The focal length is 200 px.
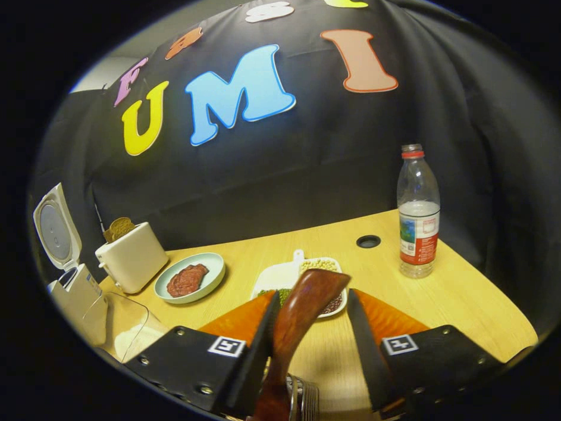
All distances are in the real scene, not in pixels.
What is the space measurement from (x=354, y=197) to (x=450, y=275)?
33.1 centimetres

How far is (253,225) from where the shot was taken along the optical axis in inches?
22.16

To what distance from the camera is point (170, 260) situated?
576 millimetres

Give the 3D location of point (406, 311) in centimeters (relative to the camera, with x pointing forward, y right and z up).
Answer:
(17.8, 16.0, -15.4)

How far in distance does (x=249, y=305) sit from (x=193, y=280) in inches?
12.89

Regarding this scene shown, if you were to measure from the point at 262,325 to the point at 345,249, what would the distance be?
32.5cm

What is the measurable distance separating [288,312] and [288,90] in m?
0.514

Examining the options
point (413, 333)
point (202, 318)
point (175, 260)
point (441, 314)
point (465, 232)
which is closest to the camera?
point (413, 333)

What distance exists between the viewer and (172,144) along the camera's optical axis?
1.742 ft

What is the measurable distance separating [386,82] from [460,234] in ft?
1.765

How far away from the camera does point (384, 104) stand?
361 millimetres

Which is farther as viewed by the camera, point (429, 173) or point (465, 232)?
point (465, 232)

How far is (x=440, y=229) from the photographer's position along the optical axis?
42.5 centimetres

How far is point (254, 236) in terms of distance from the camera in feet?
1.894

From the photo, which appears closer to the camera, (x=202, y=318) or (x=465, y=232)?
(x=202, y=318)

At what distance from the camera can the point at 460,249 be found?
0.371m

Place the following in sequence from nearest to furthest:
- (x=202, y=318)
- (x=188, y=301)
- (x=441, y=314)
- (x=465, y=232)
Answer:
(x=441, y=314), (x=202, y=318), (x=188, y=301), (x=465, y=232)

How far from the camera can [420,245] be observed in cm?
20.4

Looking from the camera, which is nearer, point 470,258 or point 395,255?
point 395,255

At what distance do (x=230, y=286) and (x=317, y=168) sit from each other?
37.4 centimetres

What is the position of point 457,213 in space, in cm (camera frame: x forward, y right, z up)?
(36.8, 49.6, -0.7)

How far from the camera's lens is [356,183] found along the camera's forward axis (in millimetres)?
460

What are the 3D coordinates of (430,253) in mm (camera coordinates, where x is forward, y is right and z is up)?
(203, 211, -70)
